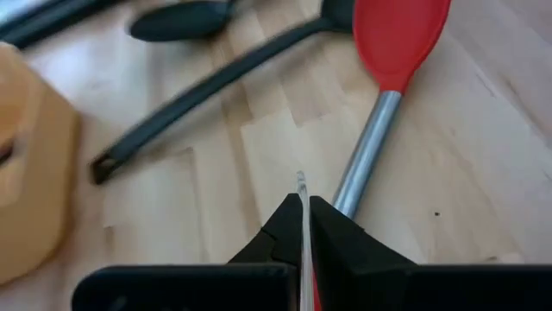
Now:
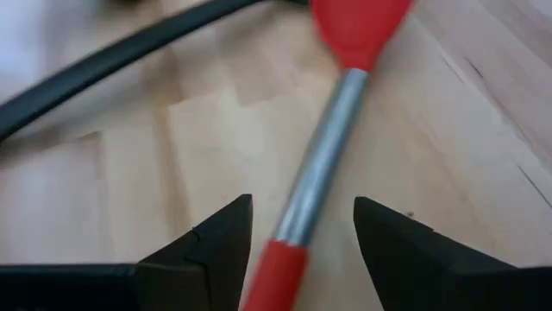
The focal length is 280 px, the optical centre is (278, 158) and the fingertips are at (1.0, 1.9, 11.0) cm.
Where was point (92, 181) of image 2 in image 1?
[189, 186]
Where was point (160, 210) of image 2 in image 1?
[238, 207]
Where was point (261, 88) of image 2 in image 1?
[313, 108]
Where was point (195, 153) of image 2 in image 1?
[262, 163]
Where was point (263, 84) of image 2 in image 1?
[314, 104]
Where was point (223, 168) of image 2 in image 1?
[284, 174]
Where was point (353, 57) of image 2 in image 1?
[390, 80]
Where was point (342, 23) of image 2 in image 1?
[382, 50]
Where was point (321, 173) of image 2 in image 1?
[359, 180]
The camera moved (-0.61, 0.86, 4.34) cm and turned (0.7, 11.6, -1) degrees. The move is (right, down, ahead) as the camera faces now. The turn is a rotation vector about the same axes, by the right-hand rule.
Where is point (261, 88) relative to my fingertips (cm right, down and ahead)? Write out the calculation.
Same point in image 1: (313, 108)
Lens distortion: small
With the camera's turn undone = (313, 108) rotated by (-0.7, -11.6, 1) degrees = (257, 112)
Shift in y = 112 - 88 = 24 px
Pixels from centre = 112 - 158 = -46 px
Depth = (focal length × move down - pixels from centre × move ahead) / shift = (280 × 0.86 - (-46) × 4.34) / 24 = (240.8 - (-199.64)) / 24 = 440.44 / 24 = 18.4 cm
Right of the camera = (x - centre x) × depth / focal length = (261 - 278) × 18.4 / 280 = -1.1 cm
Down from the camera = (y - centre y) × depth / focal length = (88 - 158) × 18.4 / 280 = -4.6 cm
From the fingertips = (right, down, depth) - fingertips = (-1.1, -4.6, 18.4) - (1.0, 1.9, 11.0) = (-2.1, -6.5, 7.4) cm
Would closing now pinch that exact spot? no
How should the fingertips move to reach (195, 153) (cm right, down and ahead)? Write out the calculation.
Same point in image 1: (262, 163)
Lens distortion: small
With the camera's turn undone = (262, 163) rotated by (-0.7, -11.6, 1) degrees = (204, 166)
Shift in y = 166 - 153 = 13 px
Pixels from centre = 166 - 158 = 8 px
Depth = (focal length × move down - pixels from centre × move ahead) / shift = (280 × 0.86 - 8 × 4.34) / 13 = (240.8 - 34.72) / 13 = 206.08 / 13 = 15.9 cm
Right of the camera = (x - centre x) × depth / focal length = (195 - 278) × 15.9 / 280 = -4.7 cm
Down from the camera = (y - centre y) × depth / focal length = (153 - 158) × 15.9 / 280 = -0.3 cm
From the fingertips = (right, down, depth) - fingertips = (-4.7, -0.3, 15.9) - (1.0, 1.9, 11.0) = (-5.7, -2.2, 4.9) cm
Would closing now pinch that exact spot? no
